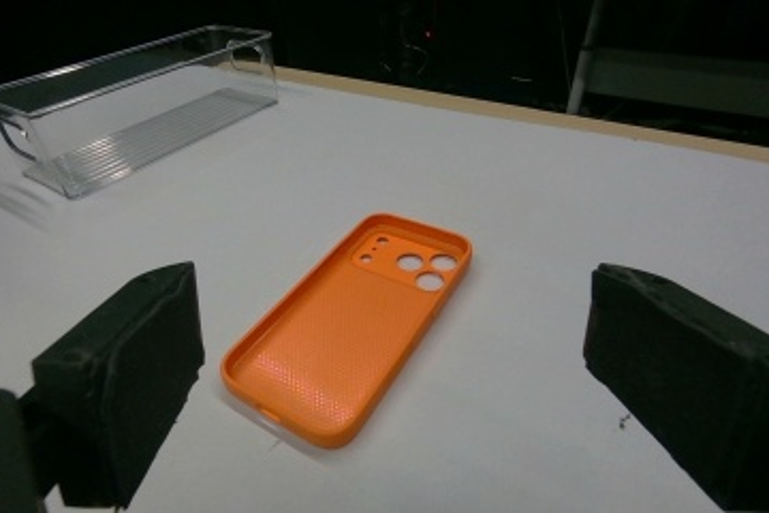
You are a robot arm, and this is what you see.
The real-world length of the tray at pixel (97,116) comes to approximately 0.255 meters.
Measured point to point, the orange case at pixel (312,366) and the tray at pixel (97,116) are 0.290 meters apart.
